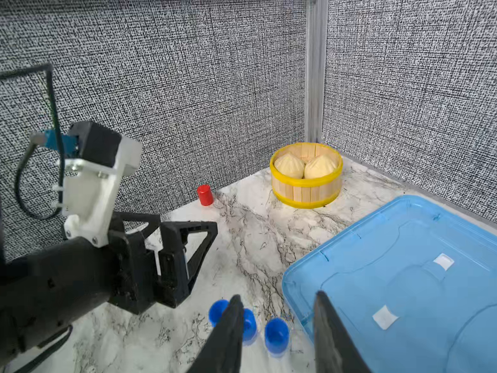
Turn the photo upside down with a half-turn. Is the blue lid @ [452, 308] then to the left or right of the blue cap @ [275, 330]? left
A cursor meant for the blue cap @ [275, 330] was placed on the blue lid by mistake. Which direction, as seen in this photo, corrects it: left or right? left
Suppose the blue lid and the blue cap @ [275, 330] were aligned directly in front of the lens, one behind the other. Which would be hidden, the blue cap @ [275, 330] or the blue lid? the blue lid
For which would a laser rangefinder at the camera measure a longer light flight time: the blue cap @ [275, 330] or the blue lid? the blue lid
